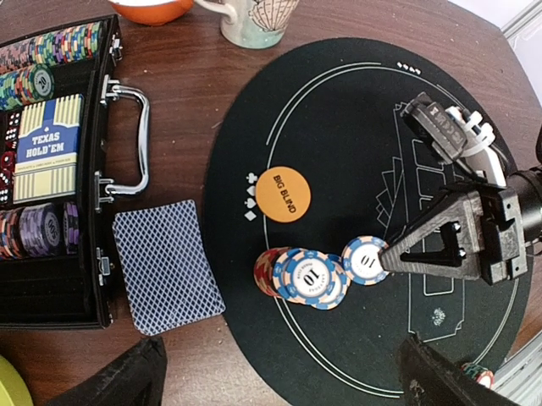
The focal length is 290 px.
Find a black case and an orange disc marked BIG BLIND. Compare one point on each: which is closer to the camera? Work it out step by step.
Black case: pixel (55, 292), depth ~ 17.6 cm
Orange disc marked BIG BLIND: pixel (283, 190), depth ~ 24.2 cm
Compare the depths: 17.6 < 24.2
Answer: black case
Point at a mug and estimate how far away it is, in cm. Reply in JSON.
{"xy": [255, 24], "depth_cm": 23.9}
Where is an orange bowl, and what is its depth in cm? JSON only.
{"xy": [144, 12], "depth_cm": 20.8}
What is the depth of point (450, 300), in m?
0.266
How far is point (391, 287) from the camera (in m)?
0.252
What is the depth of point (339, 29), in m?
0.318
